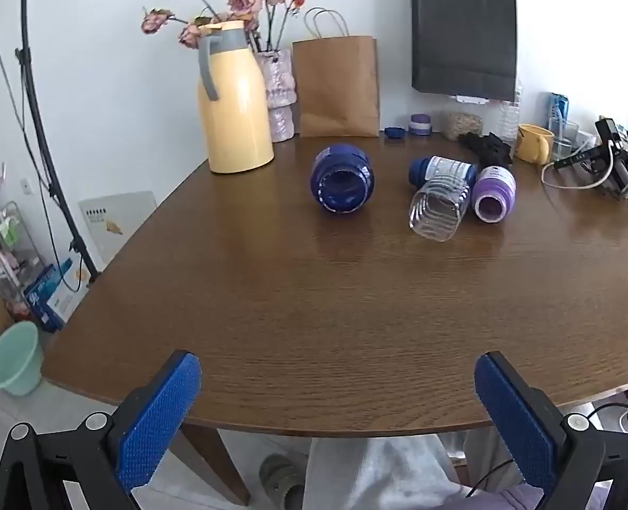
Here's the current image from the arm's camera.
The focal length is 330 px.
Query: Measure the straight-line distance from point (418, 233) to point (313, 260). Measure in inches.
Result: ~5 inches.
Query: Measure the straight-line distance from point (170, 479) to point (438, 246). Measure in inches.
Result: ~39 inches.
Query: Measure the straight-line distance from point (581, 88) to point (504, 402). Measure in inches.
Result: ~42 inches.
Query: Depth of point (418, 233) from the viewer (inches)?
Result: ~15 inches.
